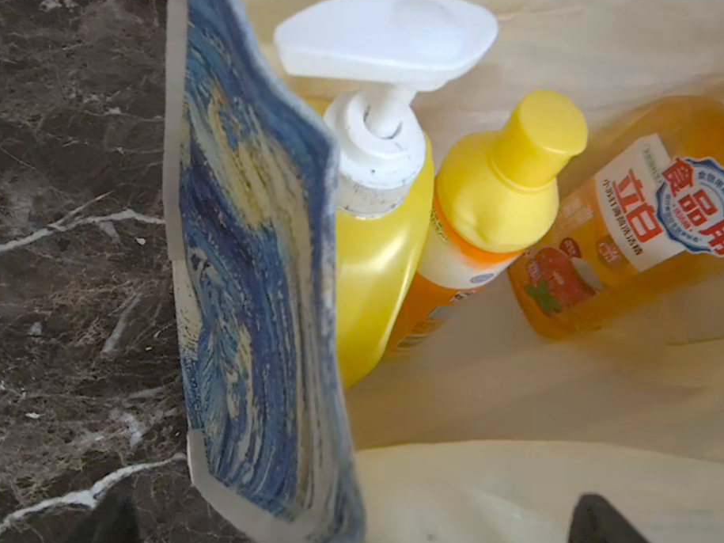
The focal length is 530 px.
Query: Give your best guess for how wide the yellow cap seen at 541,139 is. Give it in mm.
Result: 25 millimeters
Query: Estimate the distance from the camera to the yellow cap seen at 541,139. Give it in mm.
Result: 188 millimeters
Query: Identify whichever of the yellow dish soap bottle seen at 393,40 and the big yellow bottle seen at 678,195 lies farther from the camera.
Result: the big yellow bottle
